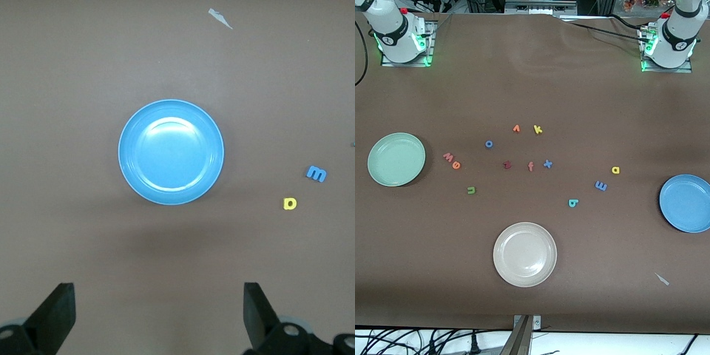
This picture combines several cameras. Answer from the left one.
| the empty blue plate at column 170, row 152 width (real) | 20 cm |
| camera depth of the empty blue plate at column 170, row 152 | 55 cm |
